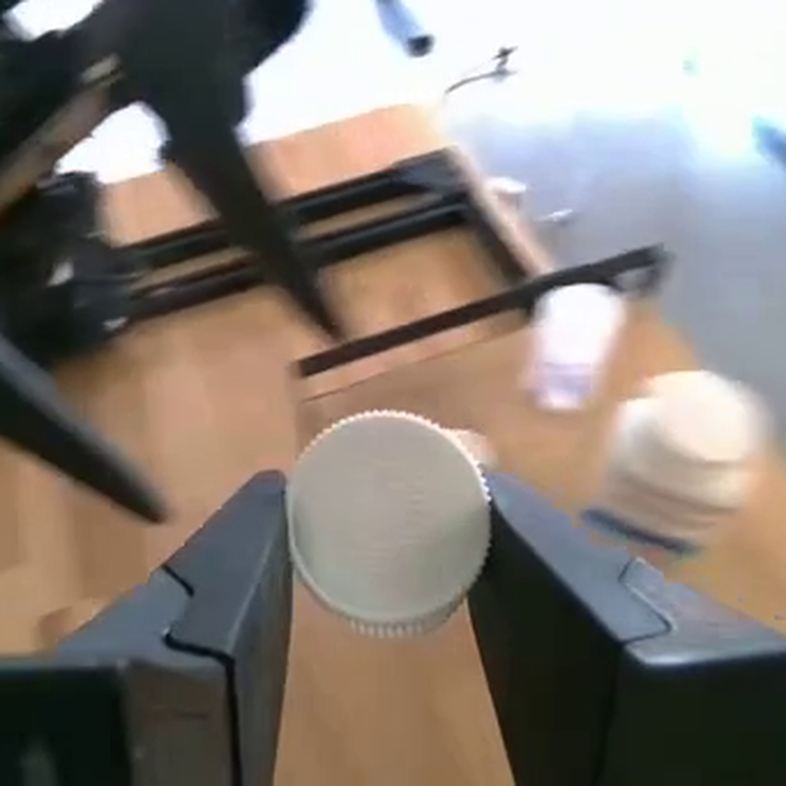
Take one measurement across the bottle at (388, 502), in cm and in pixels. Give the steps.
Actual size ≈ 2.8 cm
Opposite edges: (388, 411), (388, 635)
Size in pixels = 635 - 411 = 224 px
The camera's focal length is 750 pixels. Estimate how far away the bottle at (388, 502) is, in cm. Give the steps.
Depth = focal length · actual size / size in pixels = 750 · 2.8 / 224 = 9.4 cm
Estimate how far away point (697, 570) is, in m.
0.316
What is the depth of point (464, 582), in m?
0.091
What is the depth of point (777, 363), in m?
1.495
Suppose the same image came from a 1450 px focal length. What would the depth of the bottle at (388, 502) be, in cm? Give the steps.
Depth = focal length · actual size / size in pixels = 1450 · 2.8 / 224 = 18.1 cm
